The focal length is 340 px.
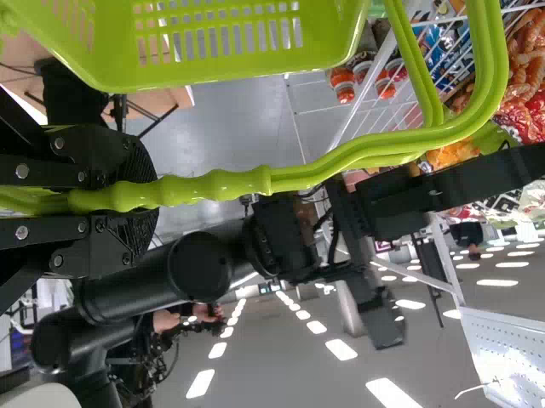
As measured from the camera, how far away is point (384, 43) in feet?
1.02

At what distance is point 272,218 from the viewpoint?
13.80 inches

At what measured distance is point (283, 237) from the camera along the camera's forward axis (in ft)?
1.15

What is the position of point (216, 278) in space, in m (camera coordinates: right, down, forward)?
(-0.057, 0.080, 0.344)

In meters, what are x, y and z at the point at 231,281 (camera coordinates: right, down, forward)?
(-0.043, 0.085, 0.352)

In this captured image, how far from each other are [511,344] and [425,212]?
0.49 m

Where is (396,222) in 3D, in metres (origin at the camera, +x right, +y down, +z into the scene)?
(0.104, 0.018, 0.279)

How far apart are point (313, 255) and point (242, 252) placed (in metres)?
0.08

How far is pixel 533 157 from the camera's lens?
23.3 centimetres

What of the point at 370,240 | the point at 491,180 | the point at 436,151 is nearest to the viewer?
the point at 491,180

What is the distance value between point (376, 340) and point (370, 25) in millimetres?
625

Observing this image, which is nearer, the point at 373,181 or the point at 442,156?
the point at 373,181

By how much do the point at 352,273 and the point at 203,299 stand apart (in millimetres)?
154

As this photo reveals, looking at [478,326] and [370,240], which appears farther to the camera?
[478,326]

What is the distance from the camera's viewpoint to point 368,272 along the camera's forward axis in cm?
32.4

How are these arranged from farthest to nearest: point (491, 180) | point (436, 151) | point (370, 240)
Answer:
1. point (436, 151)
2. point (370, 240)
3. point (491, 180)

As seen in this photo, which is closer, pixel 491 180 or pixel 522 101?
pixel 491 180

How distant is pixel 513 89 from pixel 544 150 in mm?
148

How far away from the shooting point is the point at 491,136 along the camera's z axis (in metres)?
0.47

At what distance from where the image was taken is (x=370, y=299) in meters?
0.32

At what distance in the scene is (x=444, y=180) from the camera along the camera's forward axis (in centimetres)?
25.7

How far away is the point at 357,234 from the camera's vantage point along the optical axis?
0.995 feet

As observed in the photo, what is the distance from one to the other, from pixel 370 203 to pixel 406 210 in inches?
1.17
